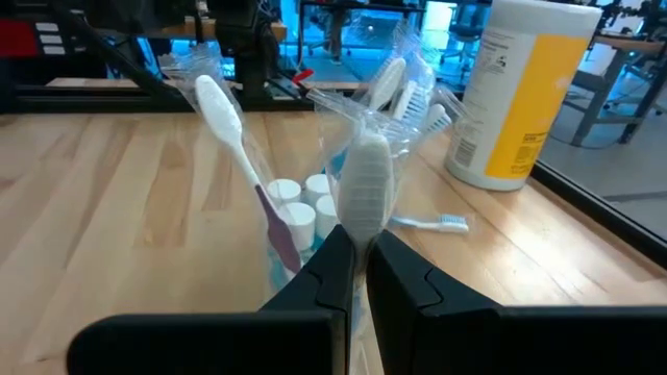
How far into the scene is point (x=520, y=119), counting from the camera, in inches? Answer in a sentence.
Point (x=520, y=119) has a depth from the camera of 15.0in.
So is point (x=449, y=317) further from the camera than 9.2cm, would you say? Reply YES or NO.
NO
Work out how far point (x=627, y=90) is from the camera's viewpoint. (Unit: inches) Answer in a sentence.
The distance between the lens and point (x=627, y=90) is 121.6in.
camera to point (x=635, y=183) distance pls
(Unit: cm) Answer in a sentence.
Seen from the camera, point (x=635, y=183) lies at a depth of 233.0cm.
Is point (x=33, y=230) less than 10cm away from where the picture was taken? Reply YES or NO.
NO
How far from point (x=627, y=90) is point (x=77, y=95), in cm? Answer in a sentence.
Measured in 3D, the distance from point (x=77, y=95) to point (x=627, y=90) is 410.1cm.
